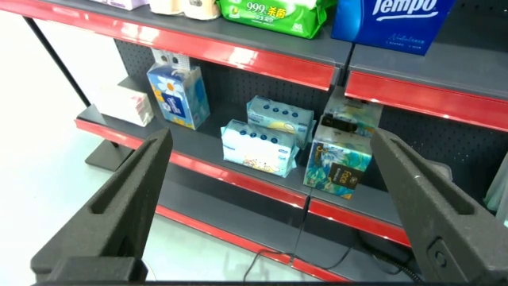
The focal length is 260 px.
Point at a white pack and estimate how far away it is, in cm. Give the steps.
Pixel: (123, 105)
Endpoints: (93, 94), (153, 112)
Apparent size = √((153 - 93)² + (112 - 94)²) = 63 px
Actual size ≈ 20.5 cm
Depth = focal length × actual size / apparent size = 260 × 20.5 / 63 = 84.6 cm
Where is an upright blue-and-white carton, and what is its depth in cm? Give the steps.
Pixel: (178, 97)
Endpoints: (172, 67), (187, 127)
Apparent size = √((187 - 172)² + (127 - 67)²) = 62 px
Actual size ≈ 19.3 cm
Depth = focal length × actual size / apparent size = 260 × 19.3 / 62 = 80.9 cm
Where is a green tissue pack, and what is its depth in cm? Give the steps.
Pixel: (270, 12)
Endpoints: (226, 19), (325, 19)
Apparent size = 325 - 226 = 99 px
Actual size ≈ 18.3 cm
Depth = focal length × actual size / apparent size = 260 × 18.3 / 99 = 48.1 cm
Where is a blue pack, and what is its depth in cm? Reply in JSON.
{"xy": [394, 19], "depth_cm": 40.3}
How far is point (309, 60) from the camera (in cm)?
41.7
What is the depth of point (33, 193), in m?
1.294
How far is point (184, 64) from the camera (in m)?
0.748
